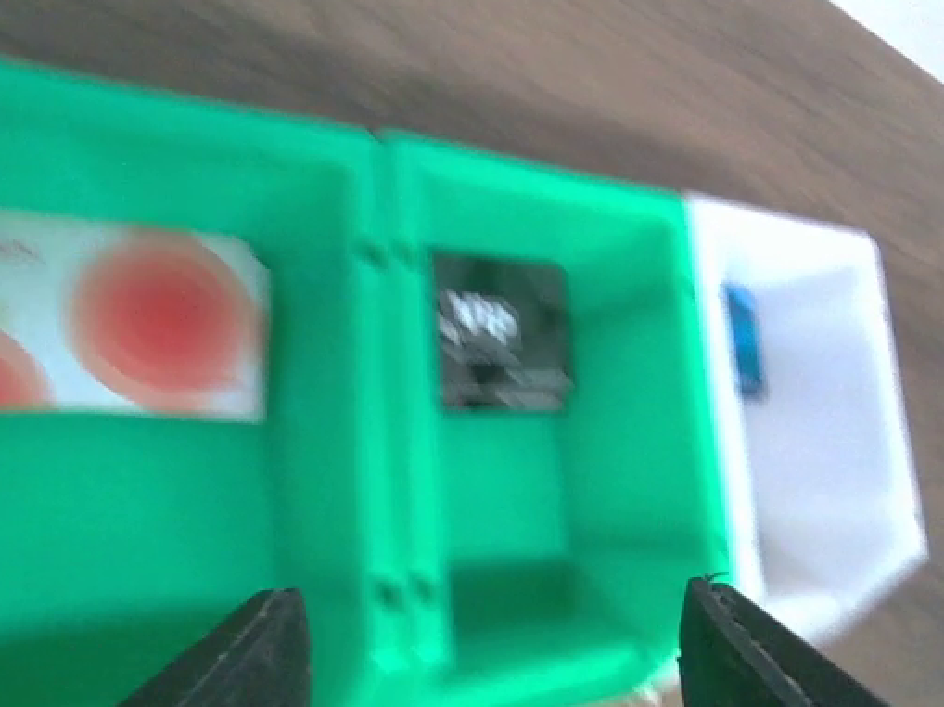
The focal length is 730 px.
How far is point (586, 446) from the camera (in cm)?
29.6
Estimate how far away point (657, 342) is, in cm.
26.5
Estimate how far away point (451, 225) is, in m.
0.248
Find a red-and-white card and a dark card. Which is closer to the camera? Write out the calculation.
Red-and-white card: at (95, 312), depth: about 21.6 cm
Dark card: at (499, 331), depth: about 28.0 cm
Depths: 21.6 < 28.0
Closer: red-and-white card
